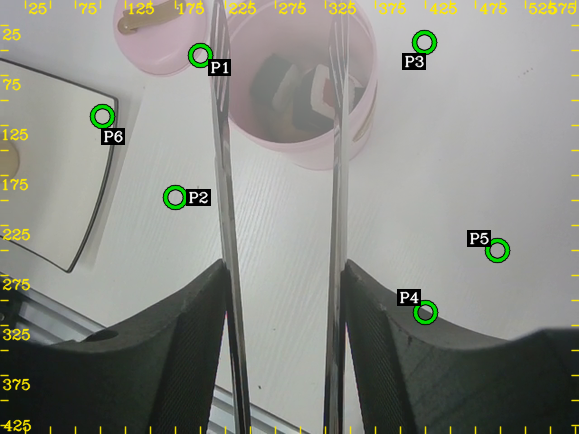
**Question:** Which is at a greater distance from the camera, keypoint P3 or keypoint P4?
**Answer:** keypoint P3

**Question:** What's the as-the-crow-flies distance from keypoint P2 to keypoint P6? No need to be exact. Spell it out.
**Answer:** thirteen centimetres

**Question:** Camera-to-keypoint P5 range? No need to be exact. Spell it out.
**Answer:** thirty-three centimetres

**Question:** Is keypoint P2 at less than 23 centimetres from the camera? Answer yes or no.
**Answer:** no

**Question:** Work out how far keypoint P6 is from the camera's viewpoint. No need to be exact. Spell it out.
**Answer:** forty-one centimetres

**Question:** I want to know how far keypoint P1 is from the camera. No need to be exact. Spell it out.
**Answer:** thirty-nine centimetres

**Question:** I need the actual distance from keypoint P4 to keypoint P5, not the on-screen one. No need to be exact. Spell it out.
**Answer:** twenty-nine centimetres

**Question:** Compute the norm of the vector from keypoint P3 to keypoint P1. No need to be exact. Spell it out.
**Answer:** twenty-four centimetres

